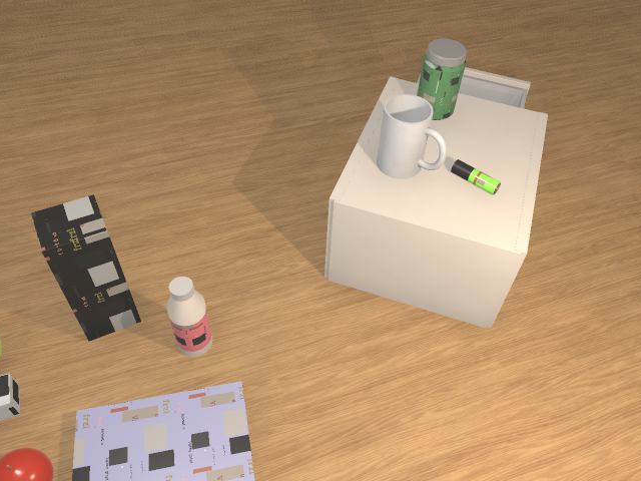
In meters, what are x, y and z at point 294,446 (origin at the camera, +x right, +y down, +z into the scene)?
(-0.033, 0.266, 0.742)

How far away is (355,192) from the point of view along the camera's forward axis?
795mm

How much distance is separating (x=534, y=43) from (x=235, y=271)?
99.7cm

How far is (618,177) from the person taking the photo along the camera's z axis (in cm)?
110.3

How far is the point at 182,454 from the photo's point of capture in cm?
71.3

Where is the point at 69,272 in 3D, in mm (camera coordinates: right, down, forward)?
(-311, 39, 722)

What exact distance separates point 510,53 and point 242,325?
97.6cm

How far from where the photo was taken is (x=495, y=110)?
0.932m

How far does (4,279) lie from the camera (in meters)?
0.901

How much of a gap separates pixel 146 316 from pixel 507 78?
0.843 metres

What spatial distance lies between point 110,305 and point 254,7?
0.975 meters

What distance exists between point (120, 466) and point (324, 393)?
0.270 meters

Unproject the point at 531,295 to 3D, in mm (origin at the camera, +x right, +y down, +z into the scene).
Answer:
(340, 88, 912)

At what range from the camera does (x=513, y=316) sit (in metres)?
0.884

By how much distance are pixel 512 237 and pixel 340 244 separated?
9.60 inches

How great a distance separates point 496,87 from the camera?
1.181 metres

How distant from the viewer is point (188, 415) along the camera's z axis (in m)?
0.746

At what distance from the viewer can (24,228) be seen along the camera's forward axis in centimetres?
96.8
